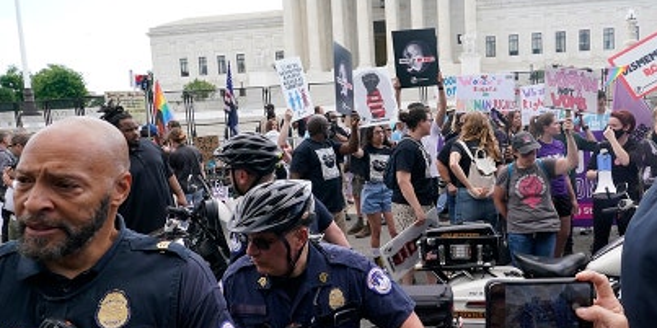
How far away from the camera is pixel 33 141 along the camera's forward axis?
1698mm

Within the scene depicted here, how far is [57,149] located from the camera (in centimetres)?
168

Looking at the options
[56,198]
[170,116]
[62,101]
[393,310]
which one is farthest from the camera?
[62,101]

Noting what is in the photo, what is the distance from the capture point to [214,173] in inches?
628

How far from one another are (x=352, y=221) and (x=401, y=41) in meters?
3.77

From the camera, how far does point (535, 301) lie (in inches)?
50.1

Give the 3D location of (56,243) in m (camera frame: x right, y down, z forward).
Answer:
(-0.68, 0.20, 1.65)

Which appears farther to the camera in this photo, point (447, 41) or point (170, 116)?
point (447, 41)

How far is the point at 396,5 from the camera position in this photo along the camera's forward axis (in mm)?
63165

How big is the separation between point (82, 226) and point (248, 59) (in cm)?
7468

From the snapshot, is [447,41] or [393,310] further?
[447,41]

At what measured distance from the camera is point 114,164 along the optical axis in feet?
5.77

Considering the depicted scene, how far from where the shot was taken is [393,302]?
7.95 feet

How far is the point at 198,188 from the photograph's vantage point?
34.6 ft

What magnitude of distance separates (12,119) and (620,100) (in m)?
25.7

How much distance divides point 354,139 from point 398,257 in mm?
3508

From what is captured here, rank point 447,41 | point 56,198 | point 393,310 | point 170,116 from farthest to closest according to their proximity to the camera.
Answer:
point 447,41, point 170,116, point 393,310, point 56,198

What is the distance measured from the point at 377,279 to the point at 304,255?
0.31 m

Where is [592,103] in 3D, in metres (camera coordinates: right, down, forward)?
(3.96, -0.91, 8.74)

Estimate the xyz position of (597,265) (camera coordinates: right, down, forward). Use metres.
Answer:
(1.74, 0.66, 3.77)

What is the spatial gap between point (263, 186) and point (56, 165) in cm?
105

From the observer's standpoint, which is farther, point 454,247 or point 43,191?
point 454,247

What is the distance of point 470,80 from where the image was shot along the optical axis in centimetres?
1137
